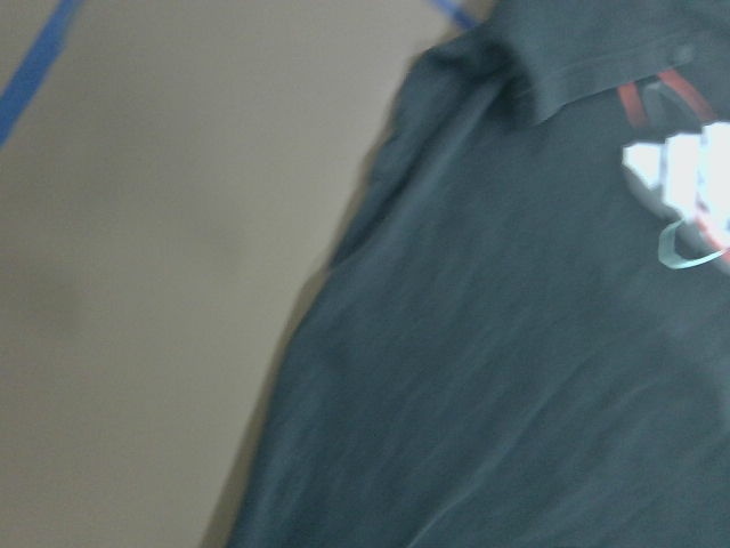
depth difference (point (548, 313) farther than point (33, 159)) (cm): 12
